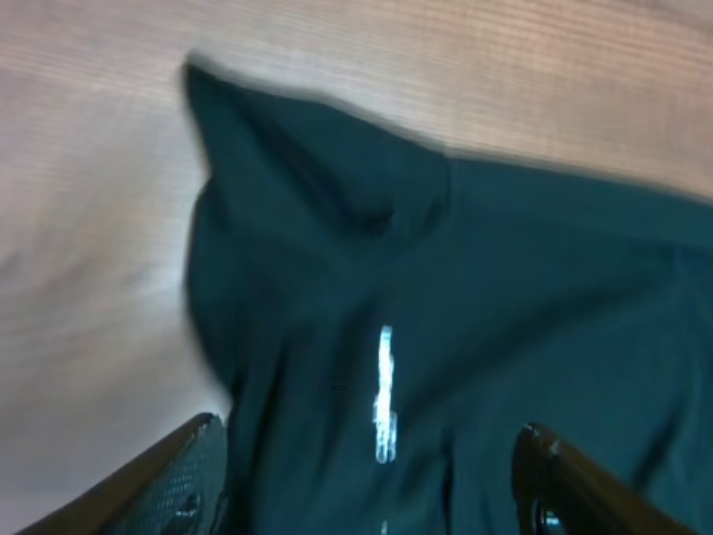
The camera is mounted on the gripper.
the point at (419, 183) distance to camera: 31.9 cm
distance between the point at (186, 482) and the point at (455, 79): 31.3 cm
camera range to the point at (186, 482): 7.8 cm
